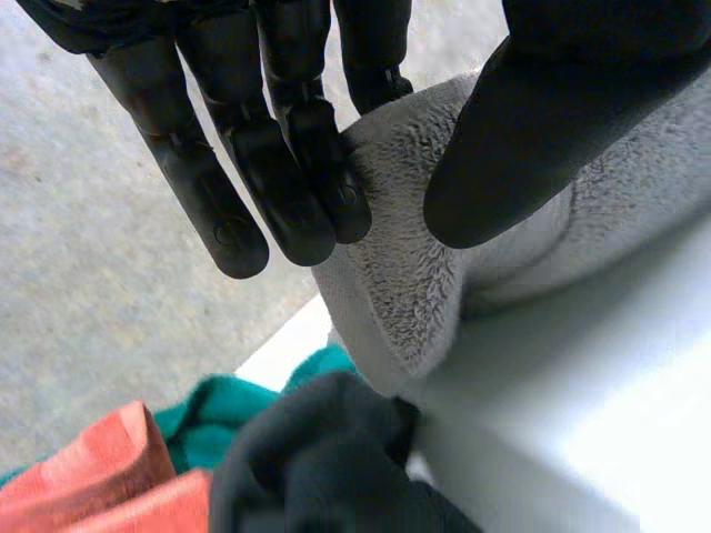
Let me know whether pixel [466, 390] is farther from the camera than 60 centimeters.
No
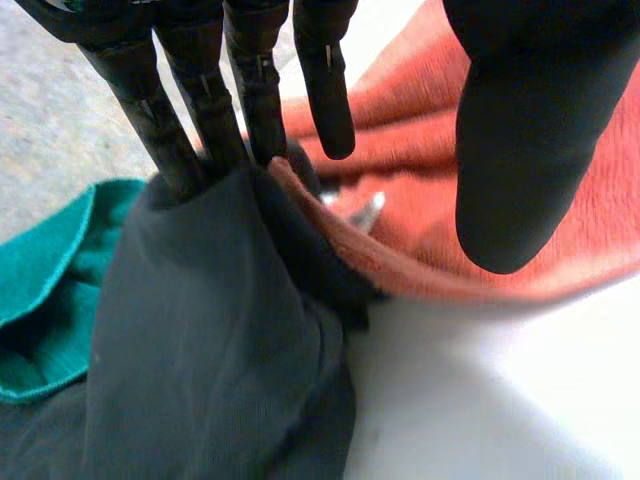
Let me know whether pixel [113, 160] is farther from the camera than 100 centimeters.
No
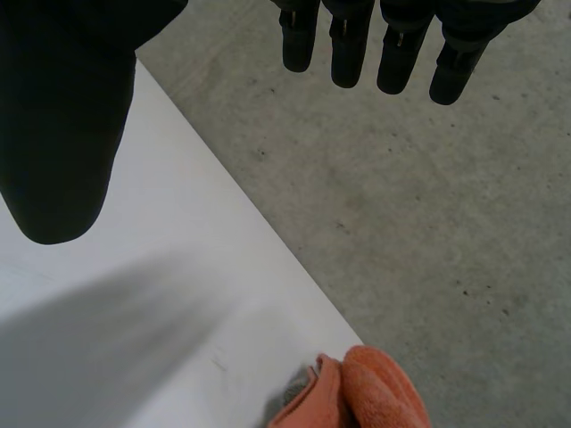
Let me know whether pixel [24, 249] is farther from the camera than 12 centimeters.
Yes
